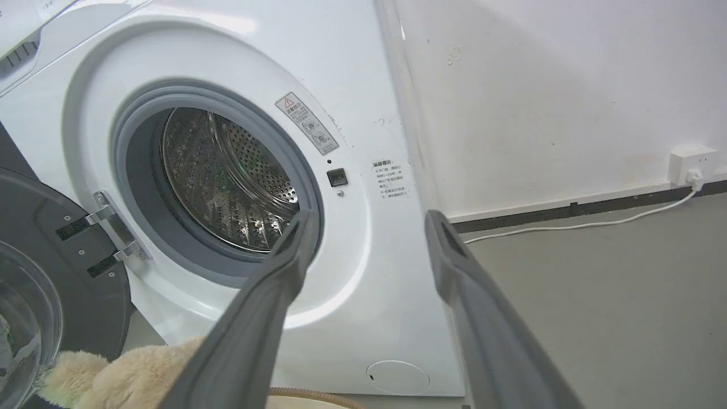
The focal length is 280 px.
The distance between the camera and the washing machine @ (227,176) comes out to 53.3cm.
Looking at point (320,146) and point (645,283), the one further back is point (645,283).
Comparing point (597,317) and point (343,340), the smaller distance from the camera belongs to point (343,340).
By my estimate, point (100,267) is 44.0cm from the camera.
